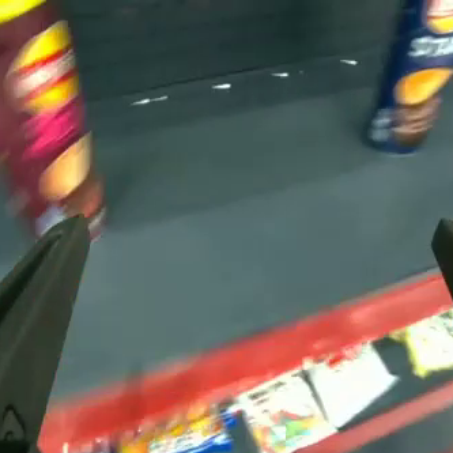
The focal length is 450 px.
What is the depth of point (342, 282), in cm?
36.8
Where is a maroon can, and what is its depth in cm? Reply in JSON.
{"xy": [19, 110], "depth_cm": 28.7}
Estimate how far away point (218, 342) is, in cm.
33.3
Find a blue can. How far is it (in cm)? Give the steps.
Position in the image: (422, 68)
Edge pixels: (386, 58), (447, 81)
Span in pixels = √((447 - 386)² + (81 - 58)²) = 65 px
Actual span ≈ 6.1 cm
Distance = focal length · actual span / span in pixels = 450 · 6.1 / 65 = 42.2 cm
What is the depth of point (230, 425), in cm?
68.2
